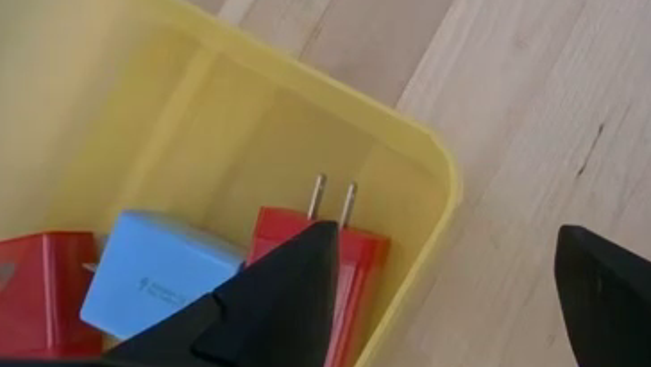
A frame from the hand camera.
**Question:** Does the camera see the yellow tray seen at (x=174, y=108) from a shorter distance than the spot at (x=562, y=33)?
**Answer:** No

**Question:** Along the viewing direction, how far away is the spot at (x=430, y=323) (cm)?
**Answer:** 21.7 centimeters

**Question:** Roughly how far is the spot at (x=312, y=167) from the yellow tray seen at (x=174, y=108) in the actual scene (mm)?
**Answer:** 71 millimeters

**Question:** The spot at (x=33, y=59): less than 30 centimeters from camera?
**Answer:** Yes

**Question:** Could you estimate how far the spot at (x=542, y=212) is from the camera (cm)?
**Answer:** 20.6 centimeters

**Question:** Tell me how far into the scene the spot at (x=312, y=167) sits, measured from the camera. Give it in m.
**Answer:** 0.239 meters

